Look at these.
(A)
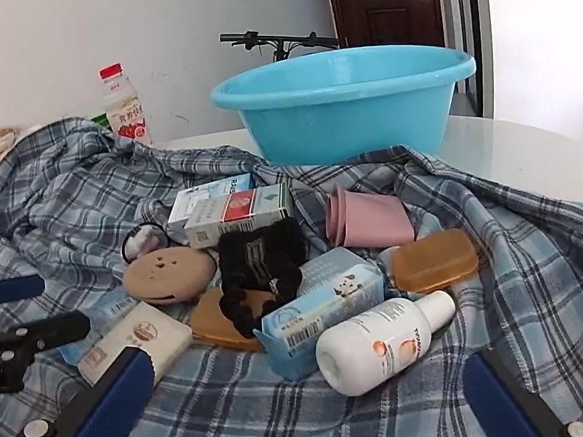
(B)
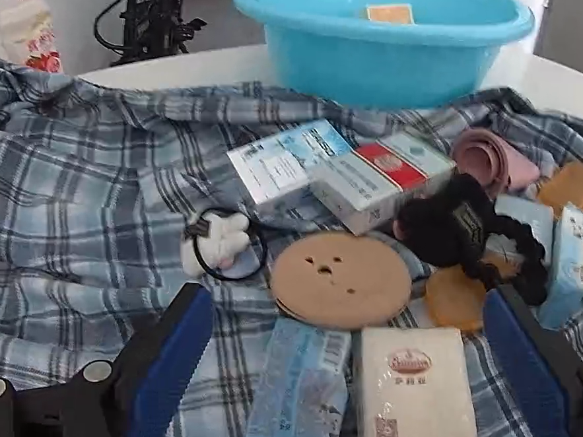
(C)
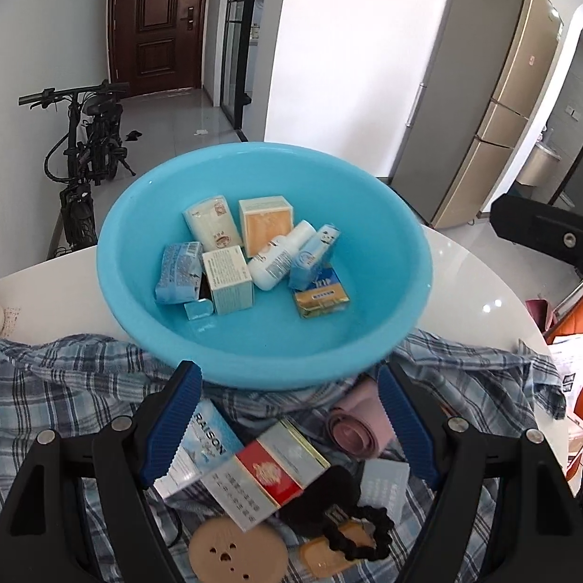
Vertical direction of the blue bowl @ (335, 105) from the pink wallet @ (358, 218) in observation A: up
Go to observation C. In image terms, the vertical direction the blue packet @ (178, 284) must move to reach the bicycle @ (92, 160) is up.
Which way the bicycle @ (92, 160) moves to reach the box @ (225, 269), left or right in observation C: right.
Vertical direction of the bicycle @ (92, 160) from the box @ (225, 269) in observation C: up
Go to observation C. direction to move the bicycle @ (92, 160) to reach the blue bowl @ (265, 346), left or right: right
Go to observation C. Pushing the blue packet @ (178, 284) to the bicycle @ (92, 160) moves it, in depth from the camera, farther
